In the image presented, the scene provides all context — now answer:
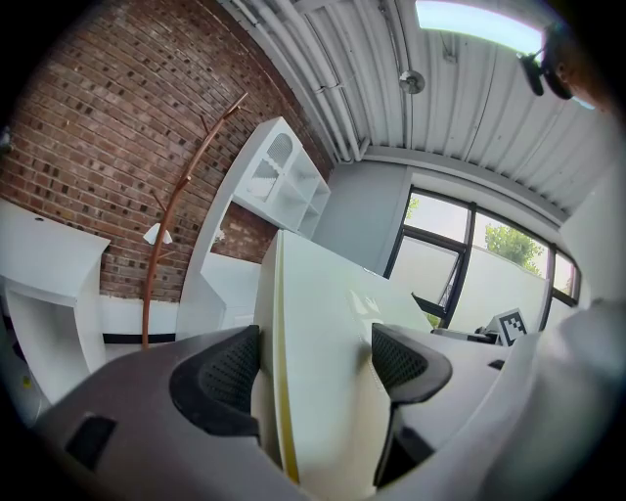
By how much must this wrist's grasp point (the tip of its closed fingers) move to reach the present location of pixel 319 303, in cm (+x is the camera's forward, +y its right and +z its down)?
(0.8, -0.5, -1.0)

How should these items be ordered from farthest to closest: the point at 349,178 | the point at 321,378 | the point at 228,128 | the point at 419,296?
the point at 349,178 > the point at 419,296 > the point at 228,128 > the point at 321,378

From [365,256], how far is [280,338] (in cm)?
167.7

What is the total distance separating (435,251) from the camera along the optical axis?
165.3cm

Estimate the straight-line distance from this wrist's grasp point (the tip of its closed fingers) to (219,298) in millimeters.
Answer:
726

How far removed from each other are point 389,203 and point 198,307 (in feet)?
6.88

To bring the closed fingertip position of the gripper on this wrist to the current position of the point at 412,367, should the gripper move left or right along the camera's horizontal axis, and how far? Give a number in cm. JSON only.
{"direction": "right", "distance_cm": 4.5}

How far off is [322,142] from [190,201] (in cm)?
173.3

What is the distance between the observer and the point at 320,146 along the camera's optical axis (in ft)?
5.64

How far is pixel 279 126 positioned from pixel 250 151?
0.27 m

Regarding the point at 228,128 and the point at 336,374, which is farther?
the point at 228,128

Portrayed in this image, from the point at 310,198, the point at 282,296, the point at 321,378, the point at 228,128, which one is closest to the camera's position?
the point at 321,378

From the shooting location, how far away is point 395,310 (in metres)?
0.17

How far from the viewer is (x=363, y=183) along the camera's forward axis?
1.87 metres

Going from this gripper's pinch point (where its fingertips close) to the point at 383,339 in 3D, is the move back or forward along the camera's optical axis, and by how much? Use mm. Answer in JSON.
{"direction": "back", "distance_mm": 19}

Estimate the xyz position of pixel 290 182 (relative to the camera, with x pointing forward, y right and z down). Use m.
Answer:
(1.134, -0.208, -0.567)

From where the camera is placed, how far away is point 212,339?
69 mm

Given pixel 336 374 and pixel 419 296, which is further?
pixel 419 296

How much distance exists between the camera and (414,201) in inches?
71.61

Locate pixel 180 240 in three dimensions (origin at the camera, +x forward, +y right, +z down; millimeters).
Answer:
(834, -959, -82)

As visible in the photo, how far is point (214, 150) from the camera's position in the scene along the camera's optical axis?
0.82 m

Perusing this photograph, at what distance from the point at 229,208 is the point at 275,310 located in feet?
4.15

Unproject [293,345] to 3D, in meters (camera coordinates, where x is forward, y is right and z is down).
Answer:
(0.086, -0.014, 0.062)

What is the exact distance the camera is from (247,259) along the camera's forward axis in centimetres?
141.0

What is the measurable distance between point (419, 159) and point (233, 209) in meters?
2.20

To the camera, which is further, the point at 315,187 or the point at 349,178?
the point at 349,178

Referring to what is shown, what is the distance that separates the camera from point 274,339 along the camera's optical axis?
86 mm
